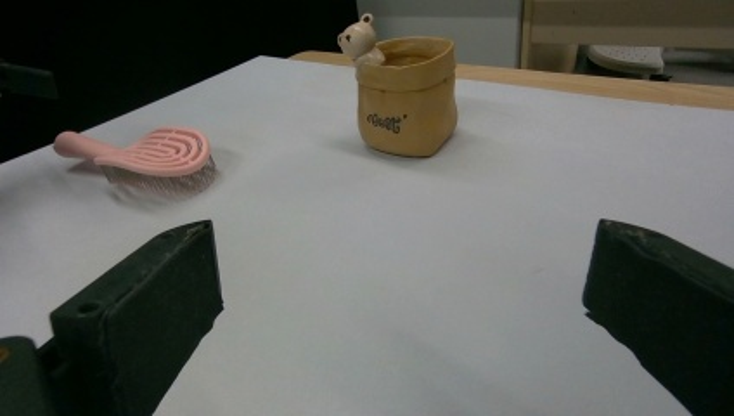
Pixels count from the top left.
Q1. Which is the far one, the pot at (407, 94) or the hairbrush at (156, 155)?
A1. hairbrush

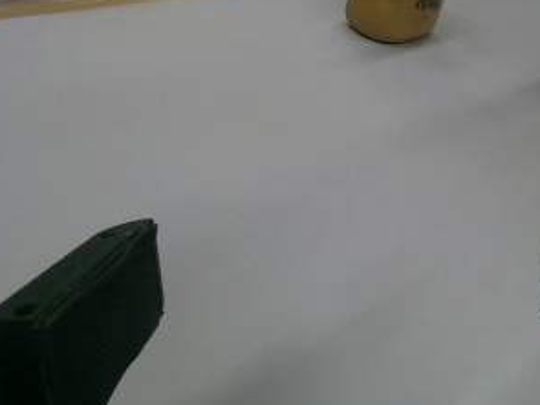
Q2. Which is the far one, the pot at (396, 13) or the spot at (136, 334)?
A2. pot at (396, 13)

